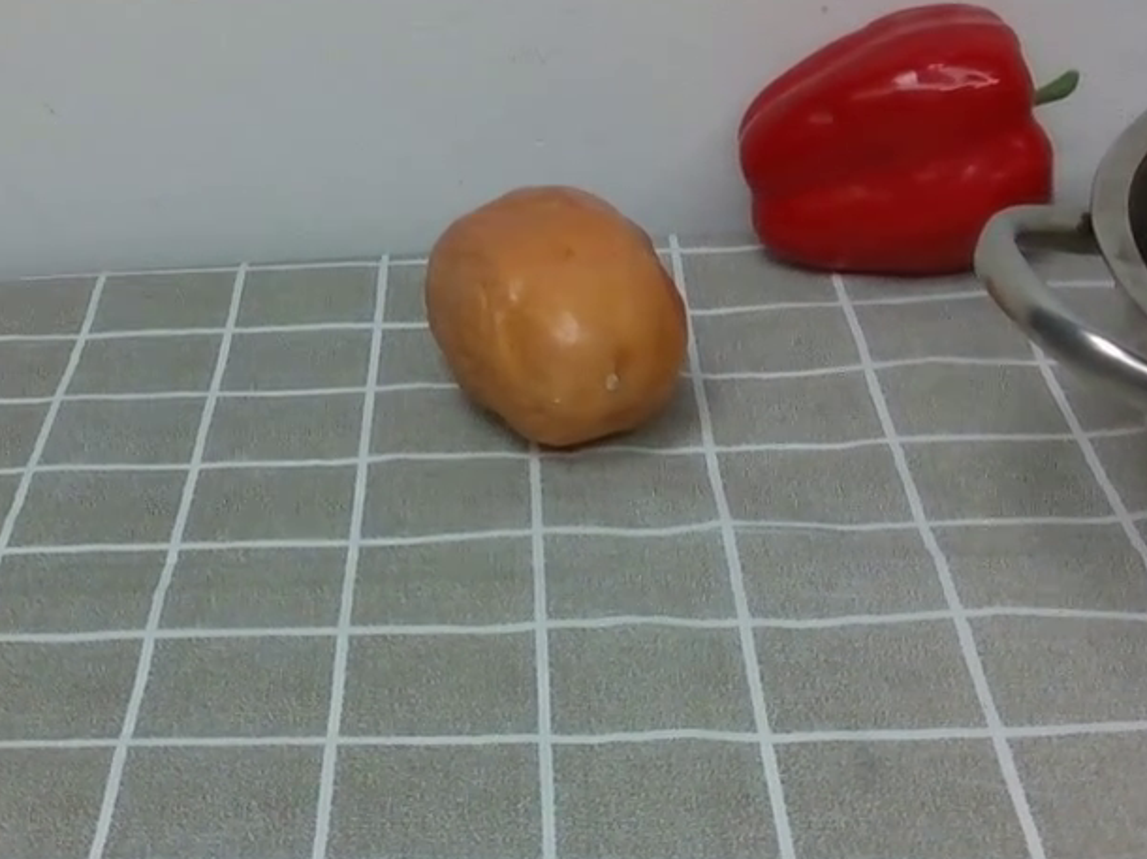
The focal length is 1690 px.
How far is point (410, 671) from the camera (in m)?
0.379
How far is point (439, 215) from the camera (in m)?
0.562
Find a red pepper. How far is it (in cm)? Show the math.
Location: (894, 141)
Edge pixels: (739, 140), (1050, 140)
Size in the image = 1050 - 739 = 311 px
Actual size ~ 8.7 cm
Distance = focal length * actual size / size in the image = 1690 * 8.7 / 311 = 47.3 cm
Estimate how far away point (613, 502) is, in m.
0.430
